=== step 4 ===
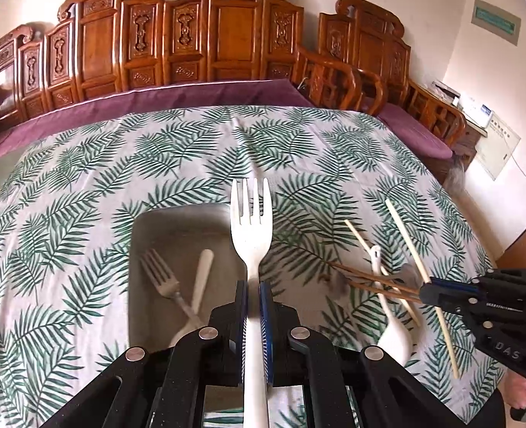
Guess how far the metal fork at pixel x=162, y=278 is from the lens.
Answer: Its depth is about 24.5 cm.
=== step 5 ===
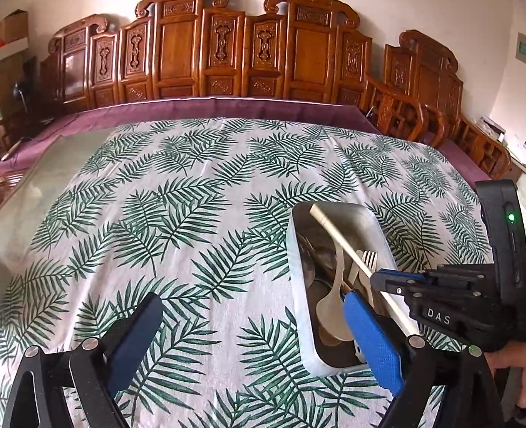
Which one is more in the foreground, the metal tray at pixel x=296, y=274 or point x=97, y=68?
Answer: Pretty sure it's the metal tray at pixel x=296, y=274.
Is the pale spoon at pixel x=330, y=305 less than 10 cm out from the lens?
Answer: No
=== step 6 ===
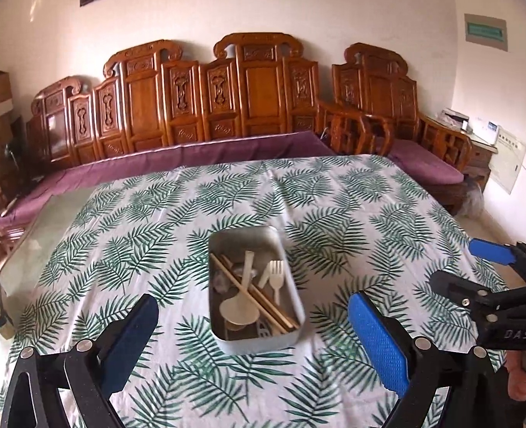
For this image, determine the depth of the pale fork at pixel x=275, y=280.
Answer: 38.6 cm from the camera.
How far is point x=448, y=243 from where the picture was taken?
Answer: Looks like 45.6 cm.
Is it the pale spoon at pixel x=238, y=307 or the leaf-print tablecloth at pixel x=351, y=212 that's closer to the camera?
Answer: The pale spoon, it seems.
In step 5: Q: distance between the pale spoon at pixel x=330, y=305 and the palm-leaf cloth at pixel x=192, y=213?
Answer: About 23.8 cm.
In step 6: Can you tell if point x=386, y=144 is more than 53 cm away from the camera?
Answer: Yes
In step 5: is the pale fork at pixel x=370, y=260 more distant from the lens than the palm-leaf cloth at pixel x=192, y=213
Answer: No
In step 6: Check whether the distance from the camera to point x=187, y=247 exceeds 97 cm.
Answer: No
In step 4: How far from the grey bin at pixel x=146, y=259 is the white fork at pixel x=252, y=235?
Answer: Around 16.5 cm, point to point.
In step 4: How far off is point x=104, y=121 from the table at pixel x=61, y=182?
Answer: That's roughly 23.2 cm.
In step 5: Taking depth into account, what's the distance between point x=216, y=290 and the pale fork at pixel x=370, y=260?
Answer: Looks like 20.4 cm.
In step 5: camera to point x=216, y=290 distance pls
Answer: Maybe 26.6 cm.
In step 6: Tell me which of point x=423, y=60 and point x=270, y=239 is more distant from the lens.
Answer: It would be point x=423, y=60.
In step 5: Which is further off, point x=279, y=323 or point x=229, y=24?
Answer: That's point x=229, y=24.
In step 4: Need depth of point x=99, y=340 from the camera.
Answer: 18.7 cm, roughly.
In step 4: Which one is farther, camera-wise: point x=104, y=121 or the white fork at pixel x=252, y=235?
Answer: Point x=104, y=121 is further away.
